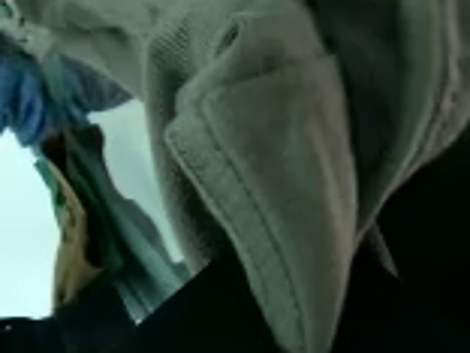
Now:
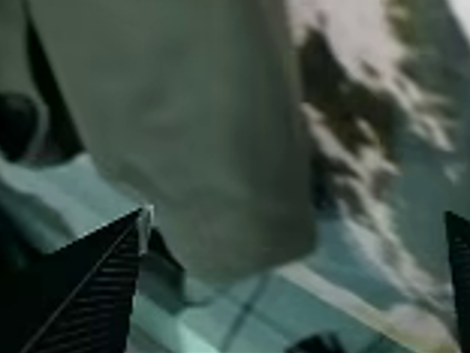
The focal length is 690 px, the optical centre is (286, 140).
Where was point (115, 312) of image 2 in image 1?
on the gripper
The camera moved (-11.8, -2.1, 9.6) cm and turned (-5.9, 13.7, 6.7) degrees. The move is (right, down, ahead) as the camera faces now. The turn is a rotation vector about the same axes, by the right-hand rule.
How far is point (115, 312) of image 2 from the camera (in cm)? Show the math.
Match in image 1: it moves with the camera, so can't triangulate
Depth by eye ≈ 16.8 cm
